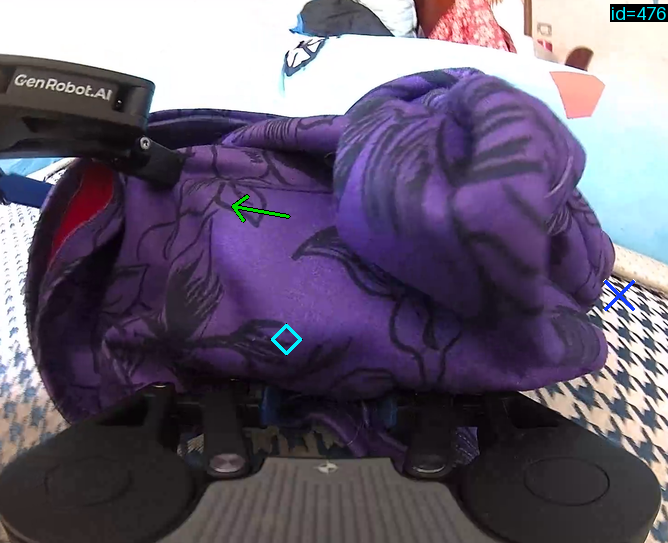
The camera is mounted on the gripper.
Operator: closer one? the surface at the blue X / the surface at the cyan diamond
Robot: I'd say the surface at the cyan diamond.
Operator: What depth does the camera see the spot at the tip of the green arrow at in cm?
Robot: Depth: 9.5cm.
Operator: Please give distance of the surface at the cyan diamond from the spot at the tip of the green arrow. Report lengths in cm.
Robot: roughly 4.4cm
